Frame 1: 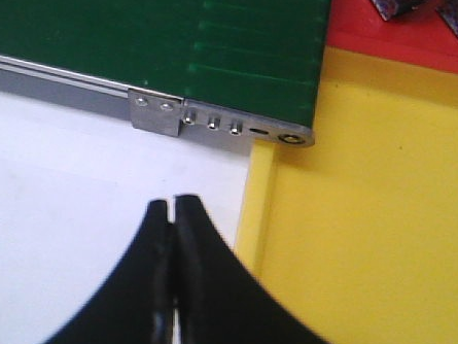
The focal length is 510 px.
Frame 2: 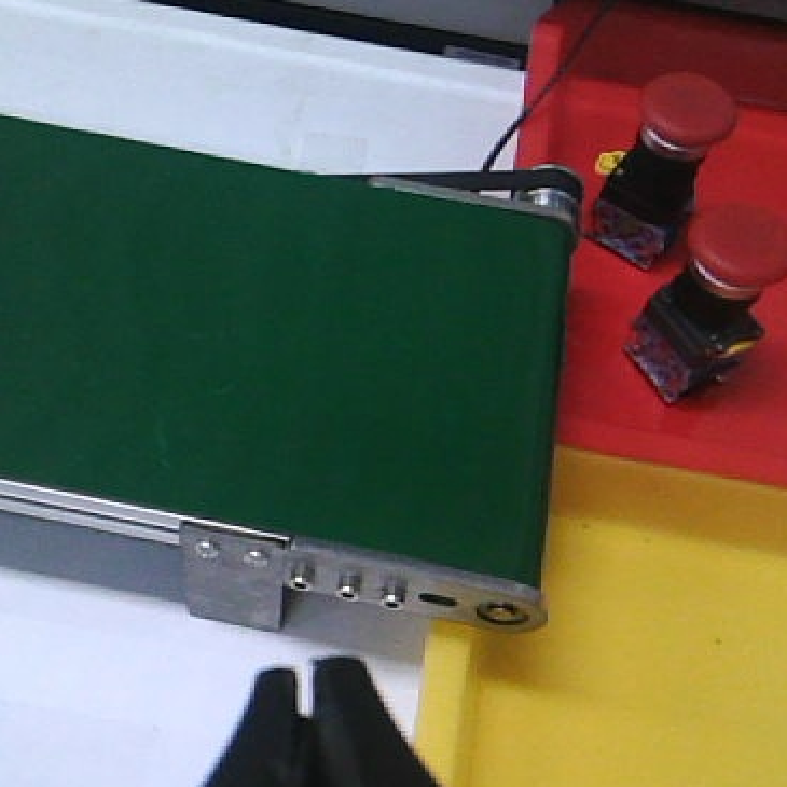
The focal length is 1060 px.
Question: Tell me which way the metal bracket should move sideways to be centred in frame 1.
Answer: right

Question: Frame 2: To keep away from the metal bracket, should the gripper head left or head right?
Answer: right

